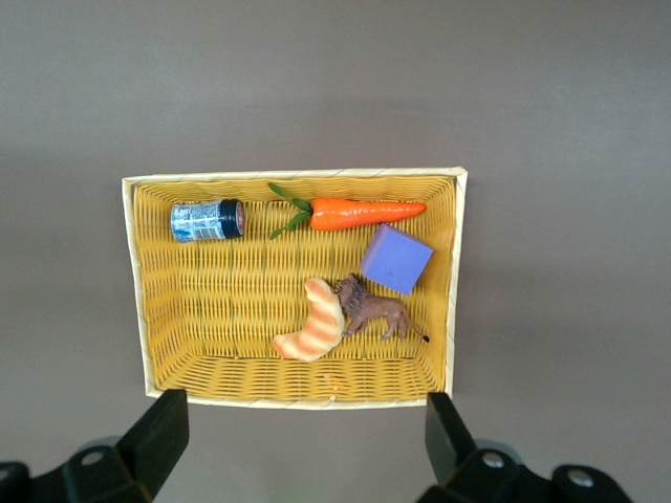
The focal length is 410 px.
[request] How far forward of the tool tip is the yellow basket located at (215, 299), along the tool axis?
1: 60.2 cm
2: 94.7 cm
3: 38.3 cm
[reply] 3: 38.3 cm
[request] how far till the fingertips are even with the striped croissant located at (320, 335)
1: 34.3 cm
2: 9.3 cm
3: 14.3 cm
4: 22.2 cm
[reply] 1: 34.3 cm
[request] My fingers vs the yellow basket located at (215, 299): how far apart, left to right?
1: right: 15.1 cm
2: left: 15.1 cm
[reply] 2: left: 15.1 cm
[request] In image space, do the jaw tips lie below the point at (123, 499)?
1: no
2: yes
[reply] 1: no
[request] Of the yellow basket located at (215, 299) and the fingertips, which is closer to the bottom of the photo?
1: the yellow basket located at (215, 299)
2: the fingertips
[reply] 2: the fingertips
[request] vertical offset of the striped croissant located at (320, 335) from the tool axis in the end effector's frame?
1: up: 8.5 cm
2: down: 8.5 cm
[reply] 2: down: 8.5 cm
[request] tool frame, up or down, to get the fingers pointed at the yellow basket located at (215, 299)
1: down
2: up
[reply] 1: down
